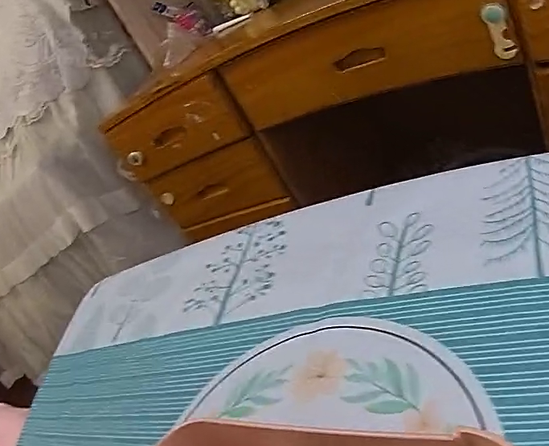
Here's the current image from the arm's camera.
1. Check whether the spot at pixel (226, 0) lies at a greater depth than the spot at pixel (195, 327).
Yes.
2. camera to the spot at pixel (465, 139) distance pls
Roughly is fine. Answer in a sentence.
In camera coordinates, the spot at pixel (465, 139) has a depth of 798 mm.
3. Say how much deeper the spot at pixel (200, 307) sits than the spot at pixel (497, 386). Roughly is fine. Answer in a sentence.
With the spot at pixel (497, 386) set to zero depth, the spot at pixel (200, 307) sits at 174 mm.
4. Tell me the distance from the viewpoint to the spot at pixel (92, 312). Roughly is fine. Answer in a sentence.
The estimated depth of the spot at pixel (92, 312) from the camera is 472 mm.
5. From the camera, how far is the spot at pixel (134, 321)? Roughly is fine. Answer in a sentence.
The image puts the spot at pixel (134, 321) at a depth of 399 mm.
6. Distance of the spot at pixel (92, 312) relative to the spot at pixel (497, 386)? Roughly is fine. Answer in a sentence.
The 3D distance between the spot at pixel (497, 386) and the spot at pixel (92, 312) comes to 403 mm.
